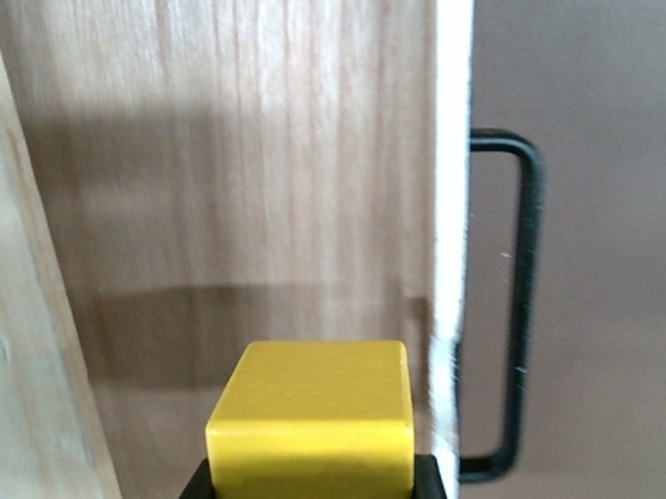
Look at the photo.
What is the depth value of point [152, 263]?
11.1 inches

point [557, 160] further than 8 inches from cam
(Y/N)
Y

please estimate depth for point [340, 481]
5.0 inches

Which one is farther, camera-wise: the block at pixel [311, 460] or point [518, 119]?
Point [518, 119]

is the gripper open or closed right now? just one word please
open

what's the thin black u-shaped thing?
it's a bar handle, like the kind used to pull open a drawer or door.

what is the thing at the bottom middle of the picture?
a yellow block

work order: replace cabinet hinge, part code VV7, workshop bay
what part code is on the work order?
part code VV7

